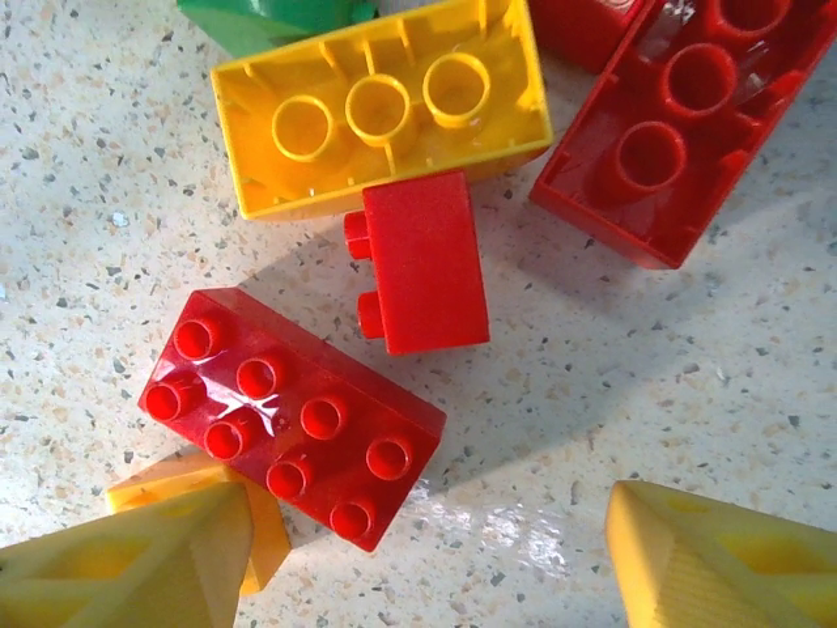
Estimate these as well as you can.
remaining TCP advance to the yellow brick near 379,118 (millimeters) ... 45
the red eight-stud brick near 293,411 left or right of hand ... left
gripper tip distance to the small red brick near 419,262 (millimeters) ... 45
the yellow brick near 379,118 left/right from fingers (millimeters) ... 10 left
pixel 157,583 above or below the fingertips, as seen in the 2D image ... below
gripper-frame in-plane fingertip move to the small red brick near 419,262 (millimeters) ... 2 left / 40 up
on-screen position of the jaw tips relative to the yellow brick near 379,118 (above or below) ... below
